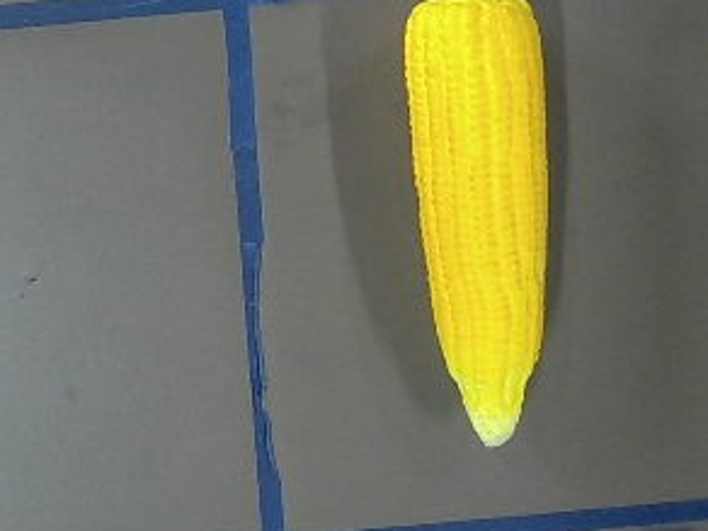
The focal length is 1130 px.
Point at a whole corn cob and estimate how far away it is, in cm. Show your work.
Location: (471, 40)
Edges: (420, 211), (546, 205)
Size in the image = √((546 - 420)² + (211 - 205)²) = 126 px
Physical size ≈ 4.7 cm
Depth = focal length · physical size / size in the image = 1130 · 4.7 / 126 = 42.2 cm
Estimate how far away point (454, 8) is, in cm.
41.5
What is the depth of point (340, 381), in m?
0.479
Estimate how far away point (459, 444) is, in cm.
48.4
